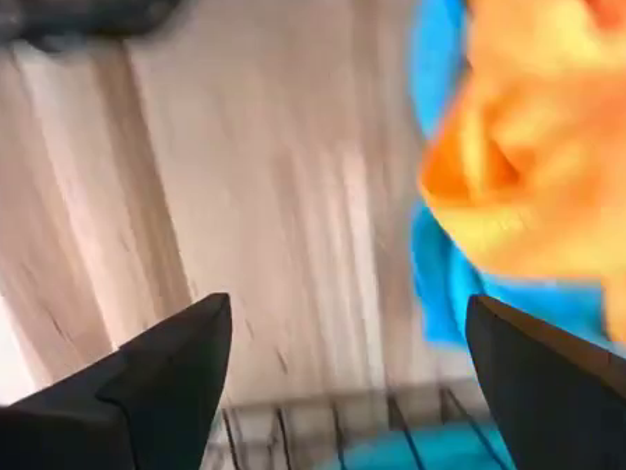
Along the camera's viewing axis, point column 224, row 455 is 251 mm out.
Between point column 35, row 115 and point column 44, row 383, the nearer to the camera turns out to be point column 35, row 115.
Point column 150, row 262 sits 208 mm from the camera.
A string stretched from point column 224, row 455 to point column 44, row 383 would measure 102 mm.
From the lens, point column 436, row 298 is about 198 mm away.
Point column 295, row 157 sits 192 mm from the camera.
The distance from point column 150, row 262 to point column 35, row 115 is 76 mm.
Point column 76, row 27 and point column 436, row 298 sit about 179 mm from each other.
